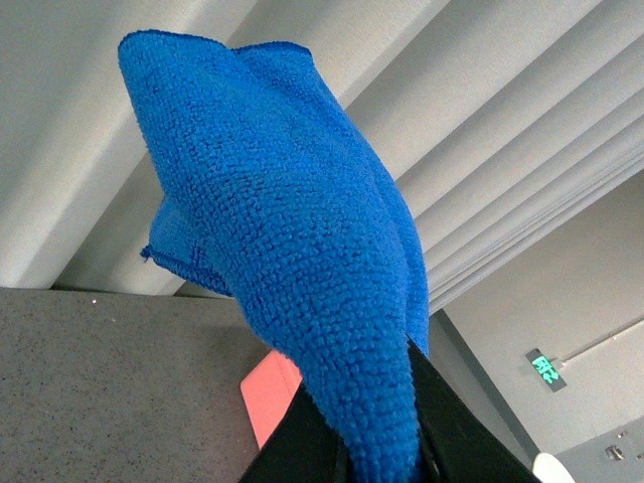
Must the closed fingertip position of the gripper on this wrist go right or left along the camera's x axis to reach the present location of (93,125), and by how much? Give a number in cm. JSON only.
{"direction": "left", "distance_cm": 20.3}

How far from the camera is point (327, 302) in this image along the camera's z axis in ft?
0.233

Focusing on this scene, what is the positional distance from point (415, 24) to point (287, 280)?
36.7 centimetres

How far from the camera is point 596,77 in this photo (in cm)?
53.7

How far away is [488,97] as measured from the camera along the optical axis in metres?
0.472

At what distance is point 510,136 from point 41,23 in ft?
1.760

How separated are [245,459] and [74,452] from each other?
0.201 metres

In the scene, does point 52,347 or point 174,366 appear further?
point 174,366

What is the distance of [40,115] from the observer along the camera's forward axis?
1.121 ft

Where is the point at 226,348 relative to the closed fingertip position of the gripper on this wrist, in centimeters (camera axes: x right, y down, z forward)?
(-15.3, 13.3, 51.1)

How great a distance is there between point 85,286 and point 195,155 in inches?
20.32

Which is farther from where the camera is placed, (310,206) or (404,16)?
(404,16)

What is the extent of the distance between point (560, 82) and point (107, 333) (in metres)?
0.645

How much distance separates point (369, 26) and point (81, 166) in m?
0.286

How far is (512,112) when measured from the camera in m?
0.526

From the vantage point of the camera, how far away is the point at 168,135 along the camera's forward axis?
0.311ft

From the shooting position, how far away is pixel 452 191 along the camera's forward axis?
0.680 meters

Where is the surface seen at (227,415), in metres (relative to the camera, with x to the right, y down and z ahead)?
(-0.124, 0.223, 0.532)

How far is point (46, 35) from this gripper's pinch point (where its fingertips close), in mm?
342

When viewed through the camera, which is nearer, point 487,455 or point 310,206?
point 487,455

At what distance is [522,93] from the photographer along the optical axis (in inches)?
19.90

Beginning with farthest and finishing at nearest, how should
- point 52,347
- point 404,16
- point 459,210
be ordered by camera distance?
point 459,210
point 52,347
point 404,16

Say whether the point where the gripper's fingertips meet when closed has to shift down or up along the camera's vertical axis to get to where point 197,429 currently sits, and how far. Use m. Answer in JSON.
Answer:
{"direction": "down", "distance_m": 0.199}

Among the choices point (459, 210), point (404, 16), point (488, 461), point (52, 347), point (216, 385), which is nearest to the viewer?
point (488, 461)

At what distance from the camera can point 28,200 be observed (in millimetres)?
385

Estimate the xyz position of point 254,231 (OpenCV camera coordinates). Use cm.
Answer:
(-1.3, -0.3, 8.0)

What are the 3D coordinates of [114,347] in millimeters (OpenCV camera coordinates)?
(-249, 120, 478)
